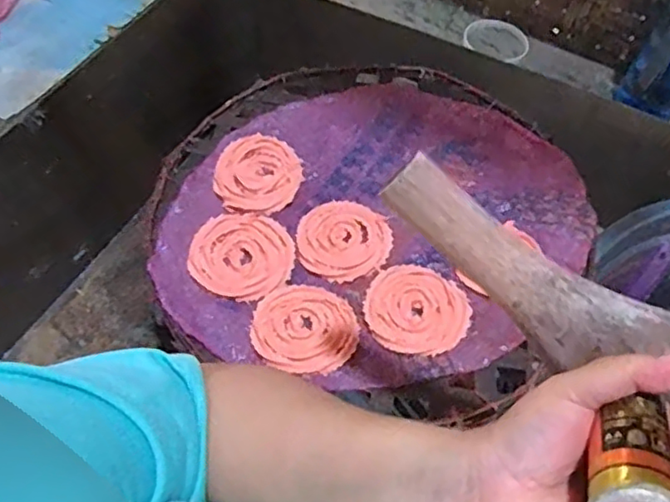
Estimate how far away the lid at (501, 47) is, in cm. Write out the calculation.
Endpoints: (466, 27), (528, 50)
Physical size ≈ 9.3 cm
Apparent size = sqrt((528 - 466)^2 + (50 - 27)^2) = 66 px
Focal length ≈ 630 px
Distance = focal length * physical size / apparent size = 630 * 9.3 / 66 = 88.8 cm
